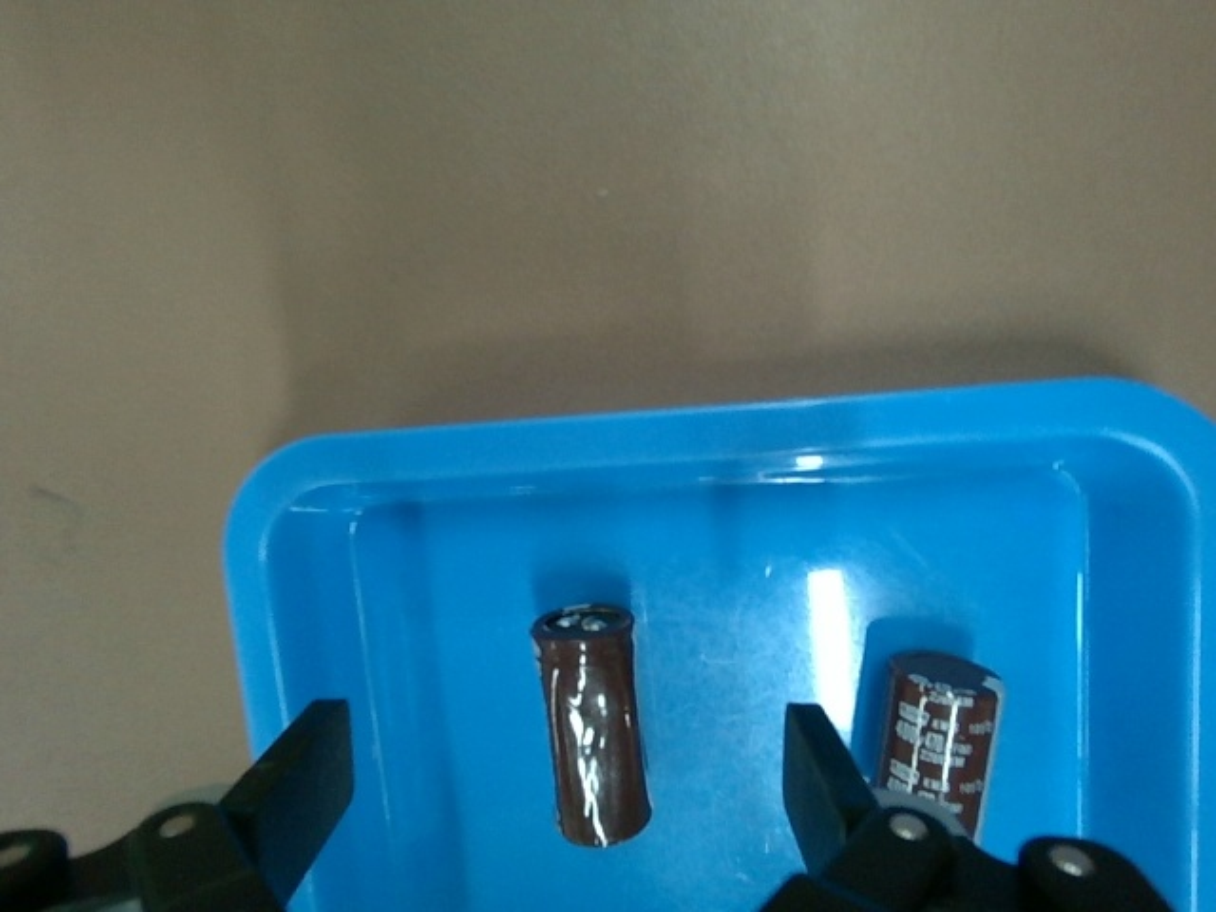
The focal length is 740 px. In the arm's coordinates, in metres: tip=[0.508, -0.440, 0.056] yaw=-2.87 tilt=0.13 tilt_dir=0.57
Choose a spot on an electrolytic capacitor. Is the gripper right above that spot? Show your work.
Electrolytic capacitor: pixel (593, 722)
Going straight down, the gripper lands at: (592, 676)
Gap right in the picture ≈ -0.001 m
Gap up in the picture ≈ -0.013 m
Picture right, in the arm's axes = (cos(yaw), sin(yaw)) = (cos(-2.87), sin(-2.87)) = (-0.963, -0.268)
Picture up, in the arm's axes = (-sin(yaw), cos(yaw)) = (0.268, -0.963)
Move = gap right * picture right + gap up * picture up = -0.001 * (-0.963, -0.268) + (-0.013) * (0.268, -0.963) = (-0.003, 0.013) m
New position = tip + move = (0.508, -0.440) + (-0.003, 0.013) = (0.505, -0.427) m
Length of the move = sqrt((-0.003)^2 + 0.013^2) = 0.013 m
Lined up (within 0.02 m)? 0.013 < 0.02, so yes
